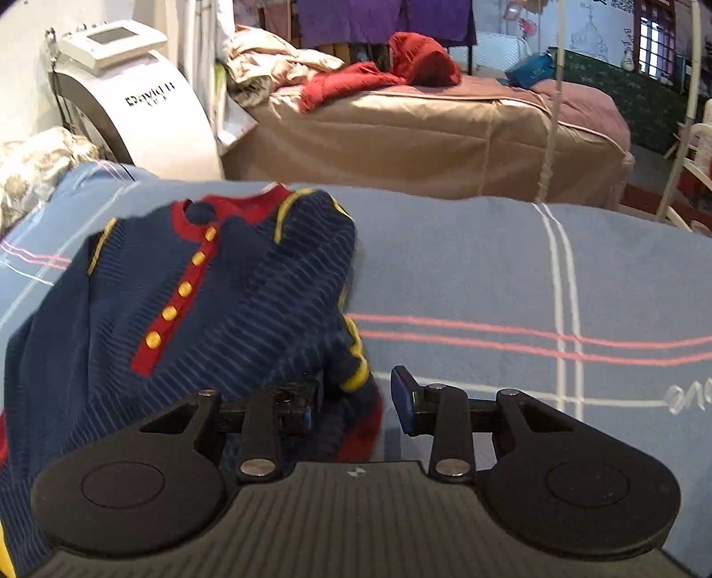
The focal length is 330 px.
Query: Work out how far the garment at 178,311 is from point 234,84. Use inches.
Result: 41.2
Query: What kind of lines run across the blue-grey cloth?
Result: Pairs of pink and white lines cross each other on the cloth.
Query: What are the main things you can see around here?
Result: A navy garment, bedding, a white machine, red and purple fabrics
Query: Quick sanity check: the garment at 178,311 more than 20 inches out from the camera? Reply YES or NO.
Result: NO.
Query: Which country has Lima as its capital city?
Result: Peru
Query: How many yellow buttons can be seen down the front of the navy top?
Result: Five
